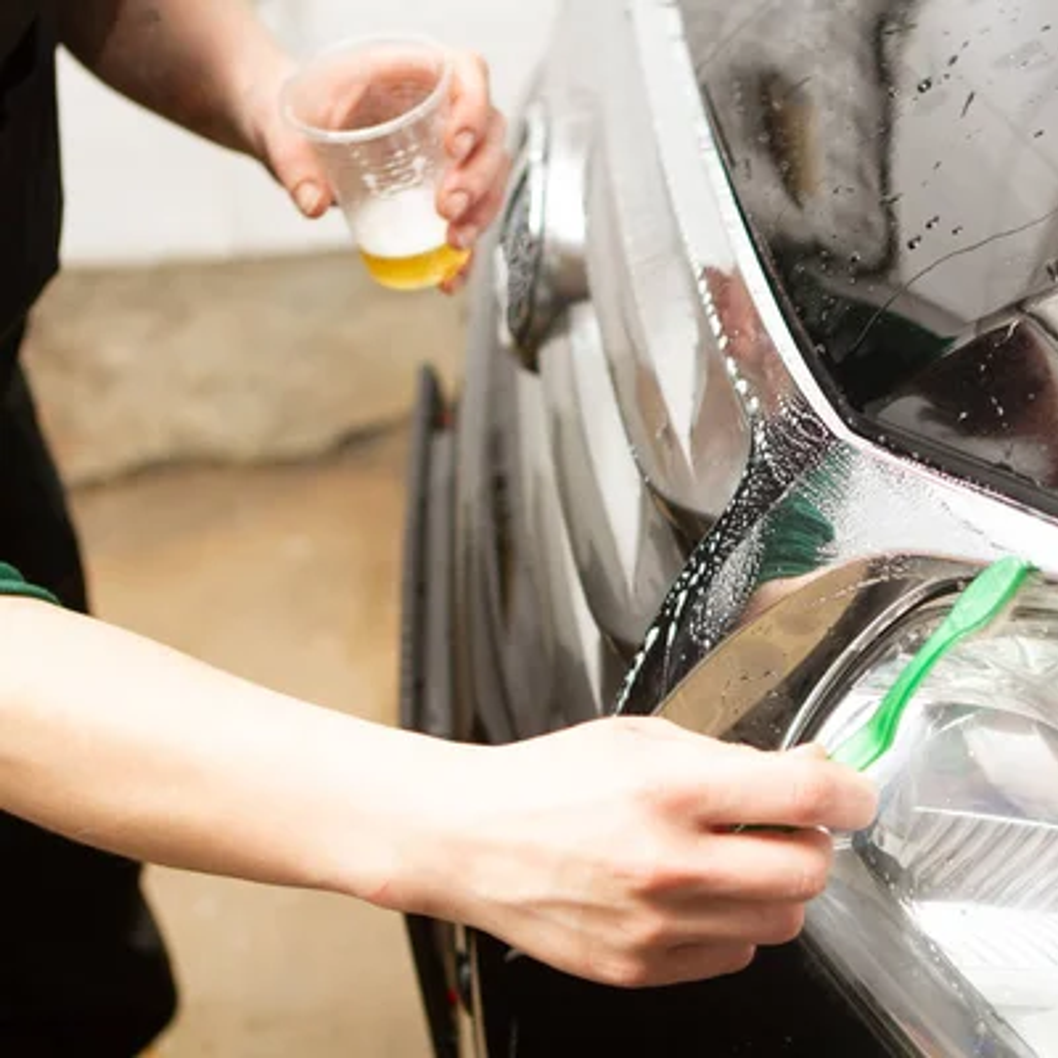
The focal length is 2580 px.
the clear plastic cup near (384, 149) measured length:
0.095 m
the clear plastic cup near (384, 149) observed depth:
0.932 m
